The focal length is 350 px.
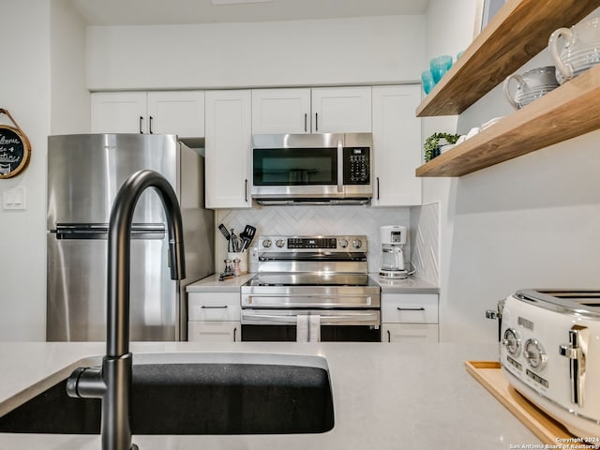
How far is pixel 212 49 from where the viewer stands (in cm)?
255

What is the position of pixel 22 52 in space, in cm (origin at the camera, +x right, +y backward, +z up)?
(-177, -224, 110)

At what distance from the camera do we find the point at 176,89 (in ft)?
8.41

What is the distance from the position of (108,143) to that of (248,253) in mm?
1259

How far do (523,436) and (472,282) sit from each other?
1063 mm

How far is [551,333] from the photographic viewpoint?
0.55m

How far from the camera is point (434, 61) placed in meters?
1.52

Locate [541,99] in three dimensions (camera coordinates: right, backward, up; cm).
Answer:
(50, -72, 26)

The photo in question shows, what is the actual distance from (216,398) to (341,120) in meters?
2.04

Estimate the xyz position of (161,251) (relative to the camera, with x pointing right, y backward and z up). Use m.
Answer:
(-0.83, -2.11, -0.16)

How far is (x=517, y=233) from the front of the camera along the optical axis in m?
1.21

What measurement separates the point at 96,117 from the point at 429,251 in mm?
2540

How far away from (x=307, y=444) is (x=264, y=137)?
2.11 meters

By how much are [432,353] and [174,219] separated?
0.78m

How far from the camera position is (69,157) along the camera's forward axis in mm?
2150

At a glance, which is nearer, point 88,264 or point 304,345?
point 304,345

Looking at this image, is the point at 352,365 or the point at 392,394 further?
the point at 352,365

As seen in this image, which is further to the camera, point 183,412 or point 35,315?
point 35,315

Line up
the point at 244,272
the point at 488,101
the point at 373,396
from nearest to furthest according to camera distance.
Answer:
the point at 373,396, the point at 488,101, the point at 244,272

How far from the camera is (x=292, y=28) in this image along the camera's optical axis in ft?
8.28

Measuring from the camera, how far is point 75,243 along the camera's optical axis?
7.03 feet

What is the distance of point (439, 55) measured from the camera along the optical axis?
212 cm

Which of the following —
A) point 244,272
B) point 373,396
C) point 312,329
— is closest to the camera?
point 373,396
